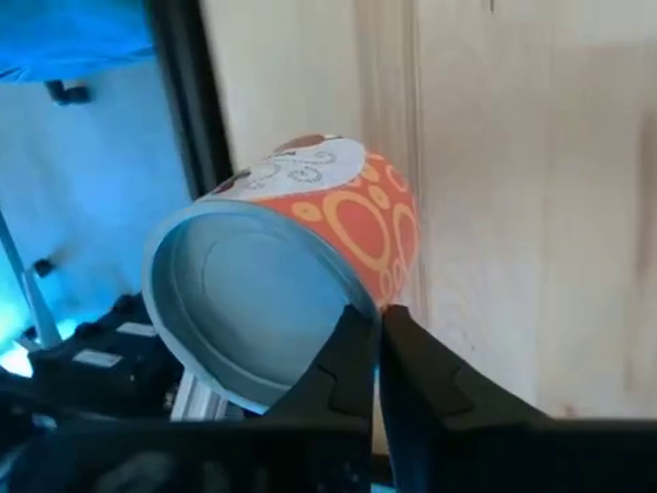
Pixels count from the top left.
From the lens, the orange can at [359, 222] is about 10 cm away.
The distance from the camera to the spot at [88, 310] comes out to 149 cm.
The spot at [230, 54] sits 20 cm from the camera.
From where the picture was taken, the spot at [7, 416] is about 36 cm away.
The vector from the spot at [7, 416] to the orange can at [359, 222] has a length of 40 cm.
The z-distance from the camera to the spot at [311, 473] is 3 cm.
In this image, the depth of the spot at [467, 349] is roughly 21 cm.
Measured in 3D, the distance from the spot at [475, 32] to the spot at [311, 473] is 17 cm.
